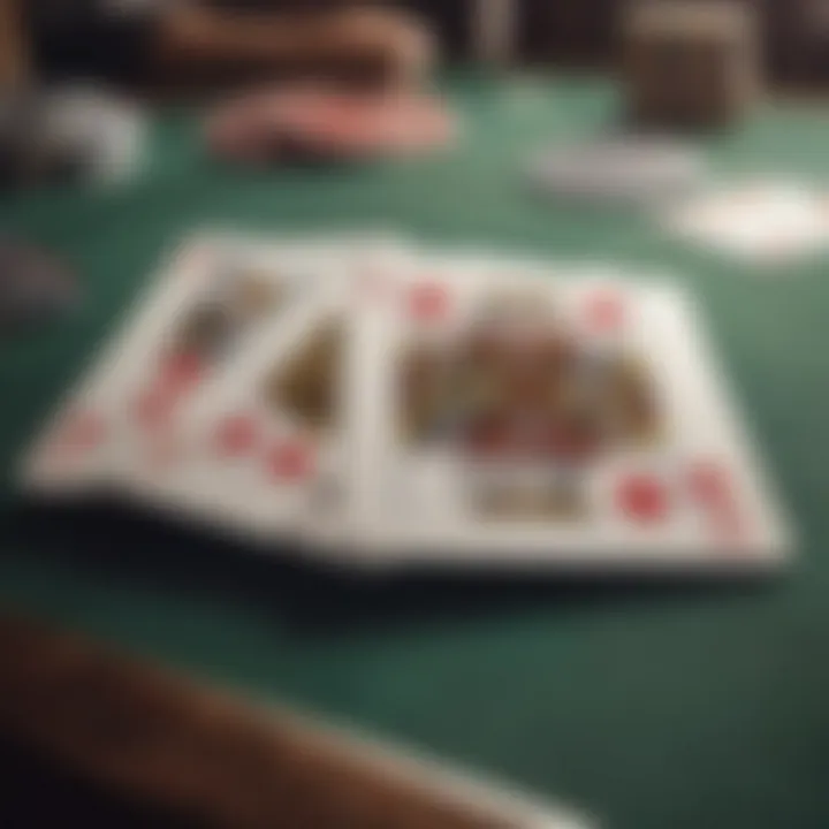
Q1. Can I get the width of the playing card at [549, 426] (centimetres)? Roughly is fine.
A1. 6 cm.

